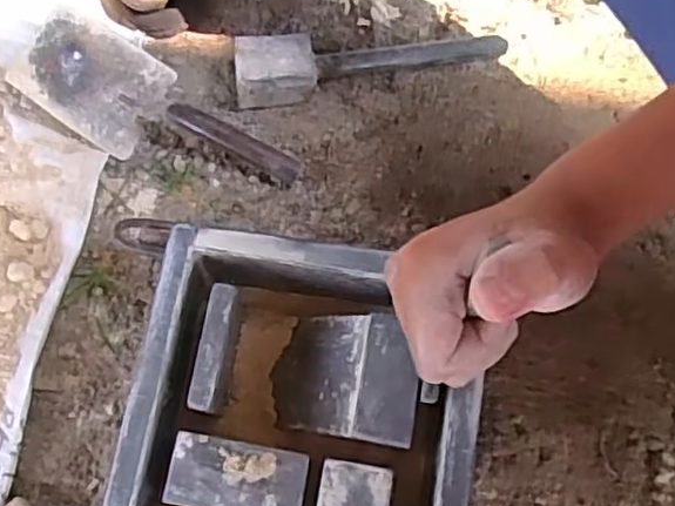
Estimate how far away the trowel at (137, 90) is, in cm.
69.1
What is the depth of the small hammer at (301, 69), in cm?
70.8
